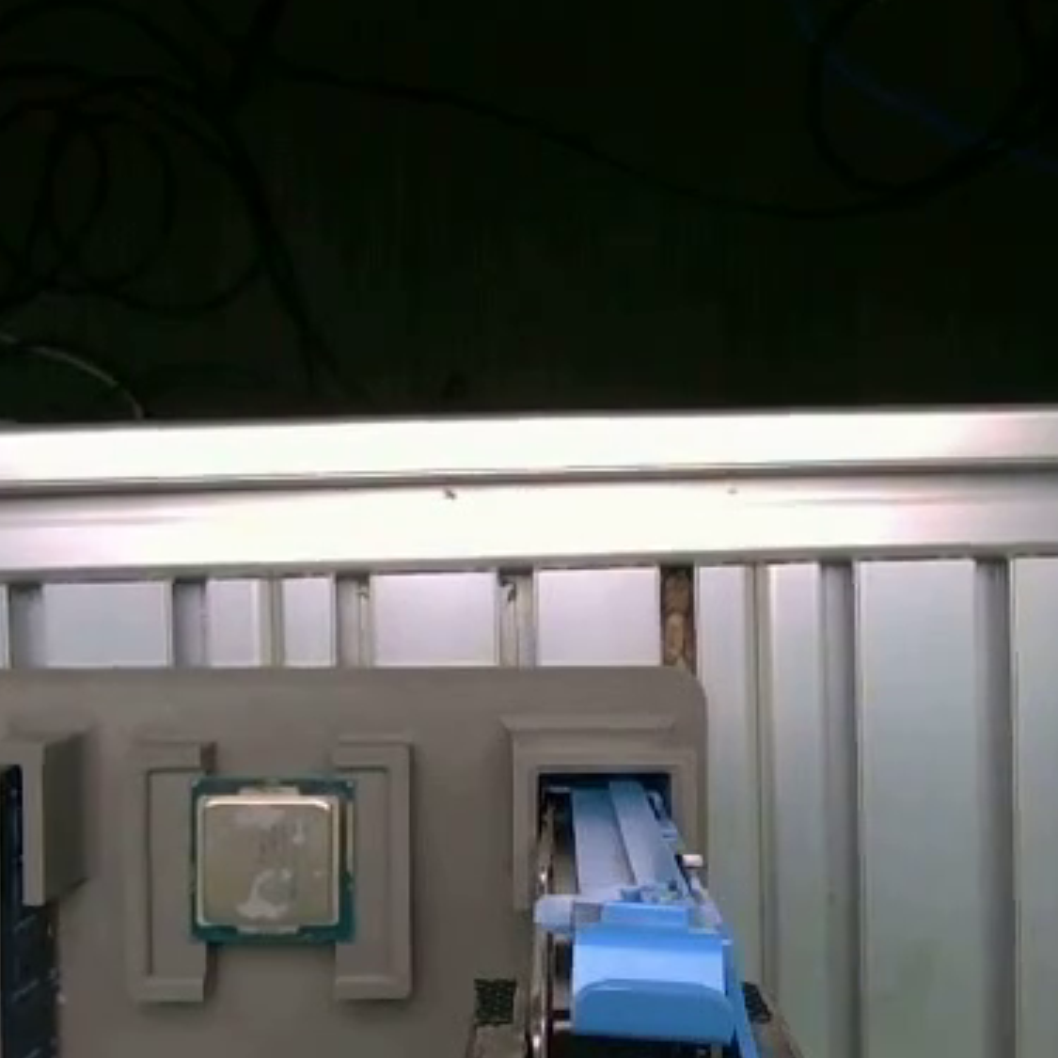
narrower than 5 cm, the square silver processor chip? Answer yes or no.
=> yes
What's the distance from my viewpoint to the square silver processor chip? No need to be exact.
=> about 25 cm
